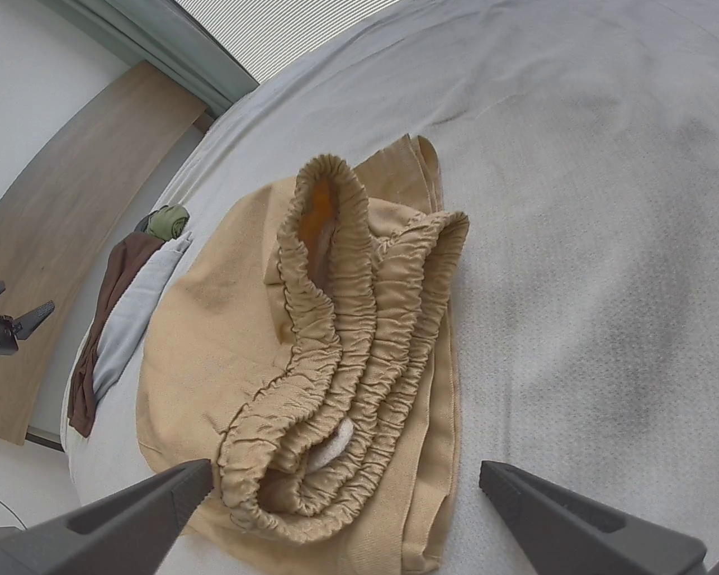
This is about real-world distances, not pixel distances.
**Question:** What's the spatial distance between the point at (x=539, y=251) and the point at (x=348, y=433)?
**Answer:** About 107mm.

**Question:** Report the depth value at the point at (x=504, y=229).
**Answer:** About 128mm.

**Question:** distance camera the point at (x=348, y=433)
**Answer:** About 92mm.

